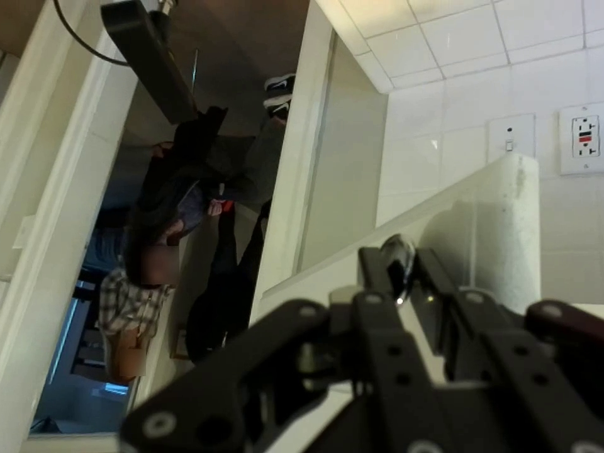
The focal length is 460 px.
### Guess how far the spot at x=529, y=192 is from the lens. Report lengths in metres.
The depth is 0.175 metres.

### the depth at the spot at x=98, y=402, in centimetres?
432.2 centimetres from the camera.

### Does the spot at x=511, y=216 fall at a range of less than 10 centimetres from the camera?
No

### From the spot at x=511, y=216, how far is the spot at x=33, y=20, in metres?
That's roughly 2.678 metres.

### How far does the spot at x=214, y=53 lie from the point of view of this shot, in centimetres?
Looks like 237.8 centimetres.

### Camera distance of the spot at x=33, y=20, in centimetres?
Looks like 225.2 centimetres.

